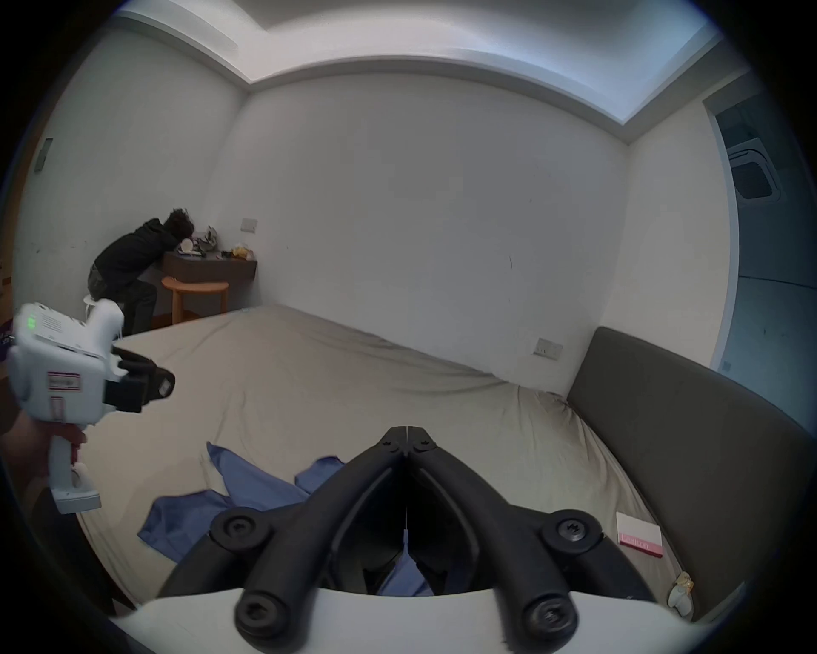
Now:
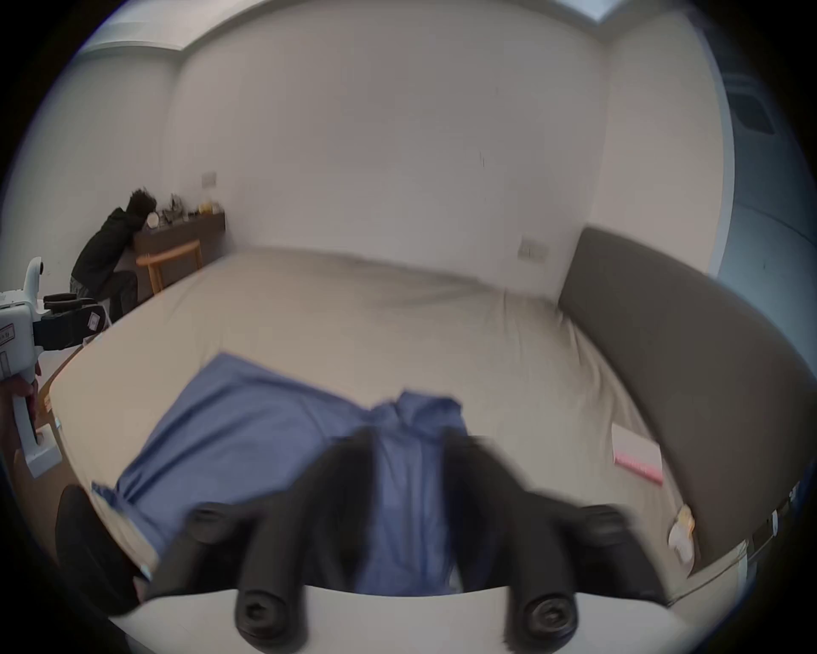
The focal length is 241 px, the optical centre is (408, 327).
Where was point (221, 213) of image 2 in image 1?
[254, 262]
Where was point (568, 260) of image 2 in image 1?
[579, 358]
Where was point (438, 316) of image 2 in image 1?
[460, 410]
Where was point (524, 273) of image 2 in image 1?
[537, 370]
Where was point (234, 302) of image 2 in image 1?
[259, 361]
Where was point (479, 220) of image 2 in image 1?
[501, 317]
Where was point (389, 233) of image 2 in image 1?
[415, 320]
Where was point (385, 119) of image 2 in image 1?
[427, 209]
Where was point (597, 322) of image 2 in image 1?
[604, 419]
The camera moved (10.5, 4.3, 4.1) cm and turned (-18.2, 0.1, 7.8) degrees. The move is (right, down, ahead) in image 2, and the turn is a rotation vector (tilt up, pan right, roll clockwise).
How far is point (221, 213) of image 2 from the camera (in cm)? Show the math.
Match in image 1: (254, 262)
Lens distortion: too large to triangulate
Depth: about 122.6 cm
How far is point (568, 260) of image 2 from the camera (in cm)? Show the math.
Match in image 1: (579, 358)
Lens distortion: too large to triangulate
Depth: about 118.3 cm
